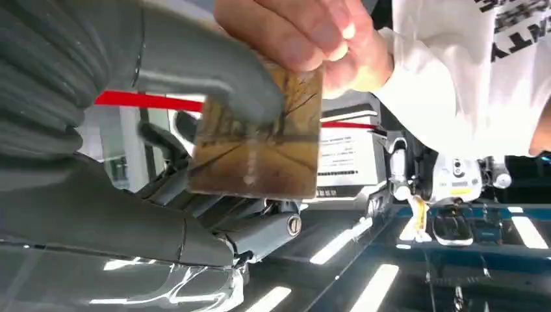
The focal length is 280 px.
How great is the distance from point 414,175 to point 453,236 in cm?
42.0

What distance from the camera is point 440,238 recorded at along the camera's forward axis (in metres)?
1.700

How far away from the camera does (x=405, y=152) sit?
5.624 feet

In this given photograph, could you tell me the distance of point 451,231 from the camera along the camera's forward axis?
169.0 centimetres

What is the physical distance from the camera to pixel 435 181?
162.6cm

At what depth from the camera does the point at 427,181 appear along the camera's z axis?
1666 millimetres

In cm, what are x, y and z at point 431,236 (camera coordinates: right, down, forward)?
(97.0, 48.6, 173.9)

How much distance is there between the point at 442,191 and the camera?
1.607m

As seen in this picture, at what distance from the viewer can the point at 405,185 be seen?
1.714 m

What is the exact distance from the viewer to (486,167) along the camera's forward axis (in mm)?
1685

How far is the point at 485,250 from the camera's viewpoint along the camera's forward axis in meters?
3.152

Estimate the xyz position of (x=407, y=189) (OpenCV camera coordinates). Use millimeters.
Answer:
(801, 191, 1713)

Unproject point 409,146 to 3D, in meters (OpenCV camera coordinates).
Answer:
(0.813, -0.071, 1.714)
